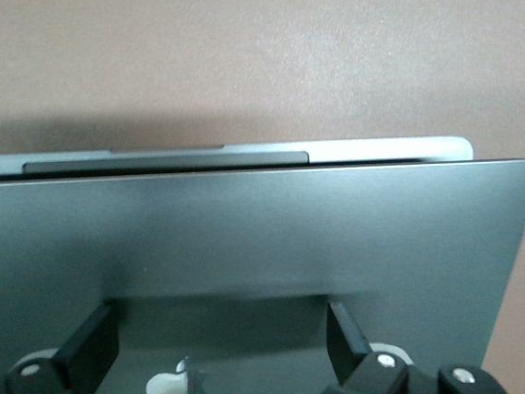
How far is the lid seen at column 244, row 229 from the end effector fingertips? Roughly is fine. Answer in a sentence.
From the fingertips, the distance to the lid seen at column 244, row 229 comes to 5 centimetres.

